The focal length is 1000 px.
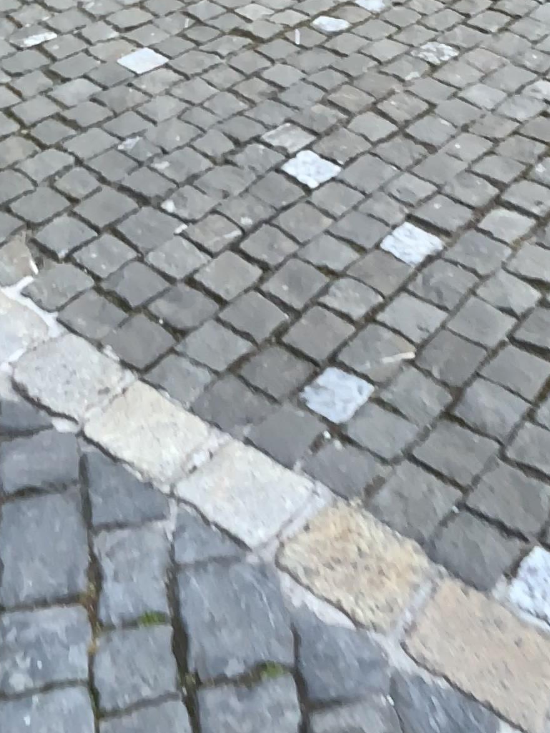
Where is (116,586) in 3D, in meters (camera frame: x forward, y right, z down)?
(1.48, -0.23, 0.31)

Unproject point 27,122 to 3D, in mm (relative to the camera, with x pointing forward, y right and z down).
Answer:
(2372, -598, -586)

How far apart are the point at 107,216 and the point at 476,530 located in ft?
3.36

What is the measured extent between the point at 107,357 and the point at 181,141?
685 millimetres

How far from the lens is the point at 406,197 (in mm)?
2092

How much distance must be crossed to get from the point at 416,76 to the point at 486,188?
1.62 feet

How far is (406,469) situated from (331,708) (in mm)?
405

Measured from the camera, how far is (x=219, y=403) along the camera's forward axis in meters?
1.73

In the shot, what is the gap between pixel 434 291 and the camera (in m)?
1.89

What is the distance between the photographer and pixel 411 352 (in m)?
1.78

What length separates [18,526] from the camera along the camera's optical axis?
1.57 metres

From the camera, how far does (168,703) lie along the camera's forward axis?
1.36 meters

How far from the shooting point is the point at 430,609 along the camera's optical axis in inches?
56.9

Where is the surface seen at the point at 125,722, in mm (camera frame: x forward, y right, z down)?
(1335, -191, 453)

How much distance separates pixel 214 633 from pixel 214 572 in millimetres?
98

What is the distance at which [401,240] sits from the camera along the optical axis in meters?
1.99

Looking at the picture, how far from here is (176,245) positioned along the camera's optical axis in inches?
79.3
